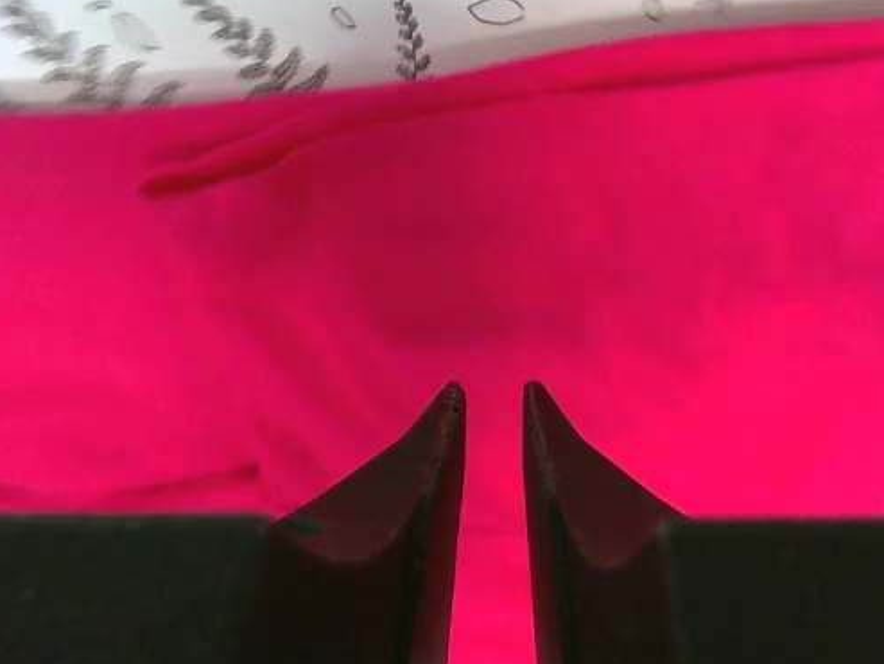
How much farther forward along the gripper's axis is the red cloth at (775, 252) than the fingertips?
Around 33 mm.
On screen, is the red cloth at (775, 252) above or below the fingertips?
Above.
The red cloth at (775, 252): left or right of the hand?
Right.
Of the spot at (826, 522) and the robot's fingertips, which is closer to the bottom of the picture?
The spot at (826, 522).
